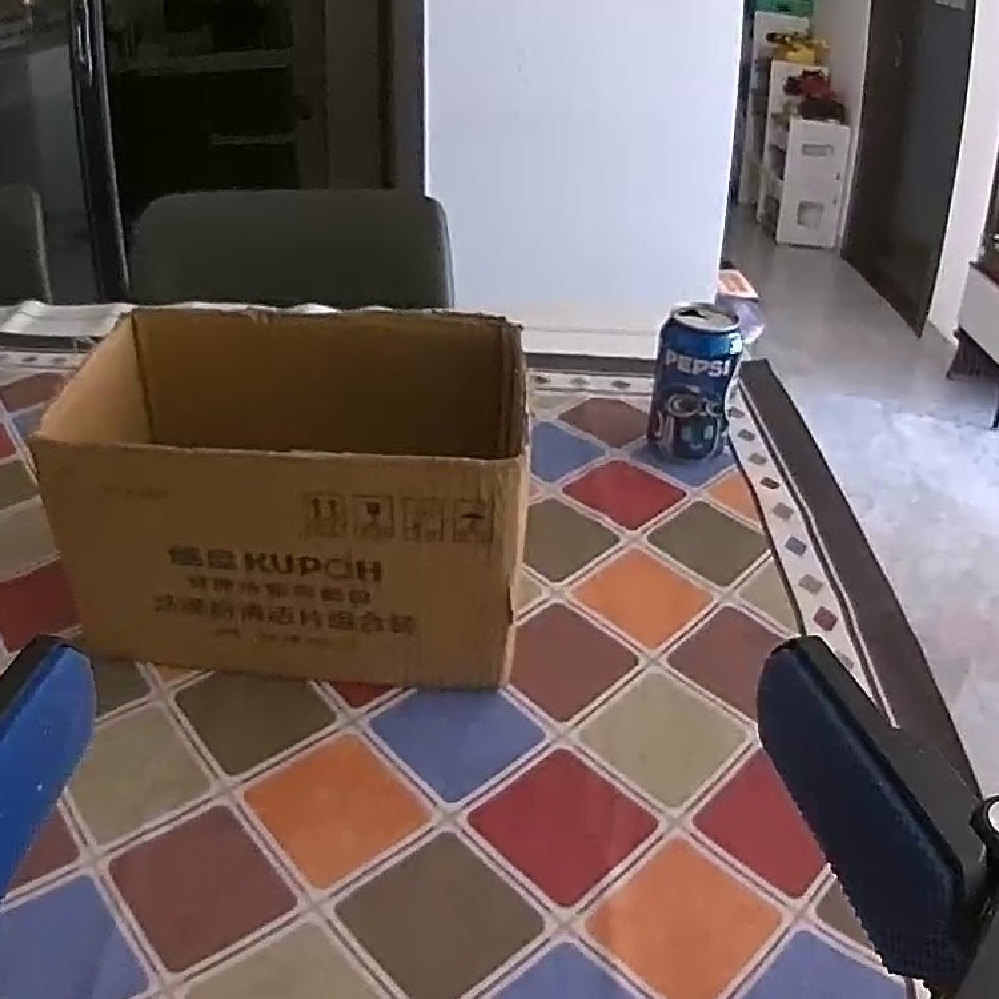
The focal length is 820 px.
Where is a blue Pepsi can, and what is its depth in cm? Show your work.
Location: (698, 342)
Edge pixels: (685, 460), (707, 304)
Size in the image = √((707 − 685)² + (460 − 304)²) = 158 px
Physical size ≈ 11.7 cm
Depth = focal length × physical size ÷ size in the image = 820 × 11.7 ÷ 158 = 60.7 cm
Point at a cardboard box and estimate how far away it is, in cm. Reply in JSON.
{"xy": [277, 493], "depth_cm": 35.2}
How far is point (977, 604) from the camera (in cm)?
142.4
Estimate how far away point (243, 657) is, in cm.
41.2
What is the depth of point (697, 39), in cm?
137.4
